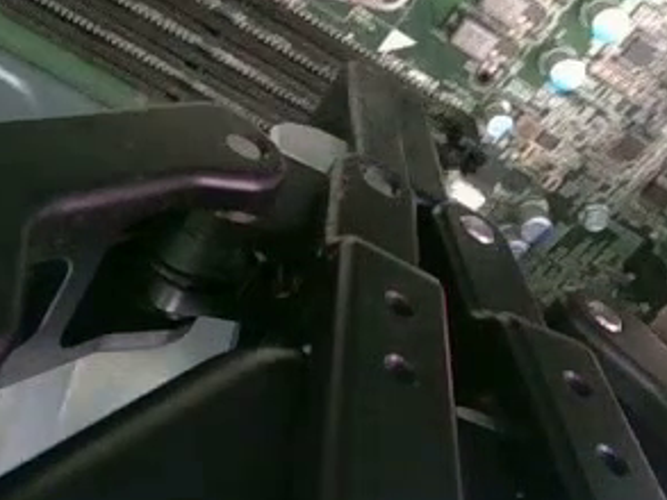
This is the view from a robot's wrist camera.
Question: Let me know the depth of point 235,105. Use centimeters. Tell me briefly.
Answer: That's 22.4 cm.

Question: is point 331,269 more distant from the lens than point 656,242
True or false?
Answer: false

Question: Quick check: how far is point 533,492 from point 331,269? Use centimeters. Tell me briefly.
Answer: I'd say 3.0 cm.

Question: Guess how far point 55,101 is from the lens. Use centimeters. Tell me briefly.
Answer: It's 21.7 cm away.

